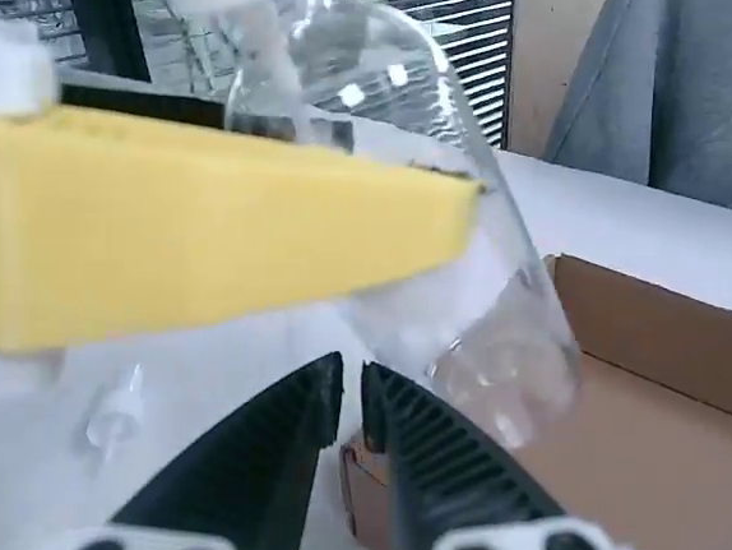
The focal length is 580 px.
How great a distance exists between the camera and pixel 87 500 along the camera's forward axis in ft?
0.832

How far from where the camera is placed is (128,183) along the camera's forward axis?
0.205ft

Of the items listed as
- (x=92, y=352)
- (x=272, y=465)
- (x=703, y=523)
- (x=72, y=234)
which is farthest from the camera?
(x=92, y=352)

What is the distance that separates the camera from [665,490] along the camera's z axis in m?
0.246

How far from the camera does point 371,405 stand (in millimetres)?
121

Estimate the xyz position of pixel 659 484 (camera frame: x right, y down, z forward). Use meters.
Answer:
(0.125, 0.089, 0.248)

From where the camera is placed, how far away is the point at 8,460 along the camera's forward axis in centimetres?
27.4

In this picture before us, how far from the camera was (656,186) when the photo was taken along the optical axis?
0.466m

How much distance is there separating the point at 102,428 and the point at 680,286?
34.6 centimetres

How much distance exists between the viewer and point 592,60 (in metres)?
0.447

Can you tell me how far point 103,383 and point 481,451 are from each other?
0.272m

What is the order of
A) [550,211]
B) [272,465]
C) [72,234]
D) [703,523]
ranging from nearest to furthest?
[72,234] → [272,465] → [703,523] → [550,211]

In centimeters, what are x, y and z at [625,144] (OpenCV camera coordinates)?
(20.6, -10.4, 46.2)

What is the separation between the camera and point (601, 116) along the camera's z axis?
18.26 inches

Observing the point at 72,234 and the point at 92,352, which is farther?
the point at 92,352

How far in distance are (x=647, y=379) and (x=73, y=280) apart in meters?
0.293

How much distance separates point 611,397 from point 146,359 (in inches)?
9.83

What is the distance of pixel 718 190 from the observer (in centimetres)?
42.8

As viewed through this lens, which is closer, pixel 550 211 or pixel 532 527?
pixel 532 527

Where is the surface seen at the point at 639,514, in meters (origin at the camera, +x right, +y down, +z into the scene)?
(0.111, 0.097, 0.237)

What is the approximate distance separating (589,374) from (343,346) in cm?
13.2

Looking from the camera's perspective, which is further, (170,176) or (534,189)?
(534,189)
